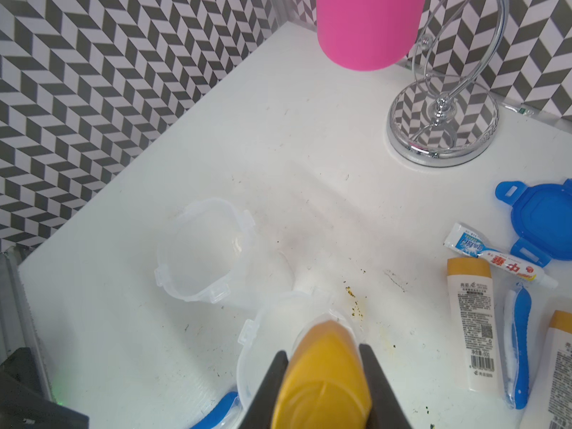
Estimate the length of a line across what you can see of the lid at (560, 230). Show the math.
True span: about 8.6 cm
Opposite edges: (558, 184), (562, 259)
Apparent span = sqrt((562 - 558)^2 + (259 - 184)^2) = 75 px
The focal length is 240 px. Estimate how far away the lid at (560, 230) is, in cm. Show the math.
Depth = focal length * true span / apparent span = 240 * 8.6 / 75 = 27.5 cm
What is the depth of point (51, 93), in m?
0.38
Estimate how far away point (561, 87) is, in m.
0.29
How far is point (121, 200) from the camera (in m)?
0.43
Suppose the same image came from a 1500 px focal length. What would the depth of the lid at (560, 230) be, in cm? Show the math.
Depth = focal length * true span / apparent span = 1500 * 8.6 / 75 = 172.0 cm
